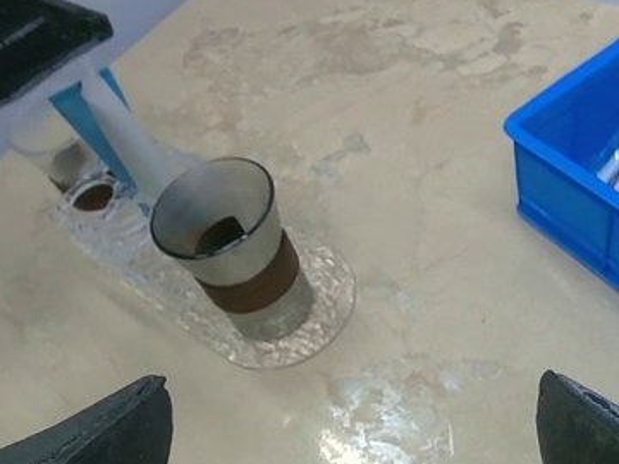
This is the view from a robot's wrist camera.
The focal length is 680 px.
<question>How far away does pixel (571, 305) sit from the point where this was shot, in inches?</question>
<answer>17.1 inches</answer>
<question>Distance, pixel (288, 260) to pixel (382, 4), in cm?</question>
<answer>37.9 centimetres</answer>
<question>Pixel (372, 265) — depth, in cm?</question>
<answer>50.4 centimetres</answer>
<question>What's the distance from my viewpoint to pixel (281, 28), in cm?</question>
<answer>74.4 centimetres</answer>
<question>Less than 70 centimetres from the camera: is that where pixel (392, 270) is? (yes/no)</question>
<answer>Yes</answer>
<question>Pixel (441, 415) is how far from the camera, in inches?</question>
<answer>16.2 inches</answer>
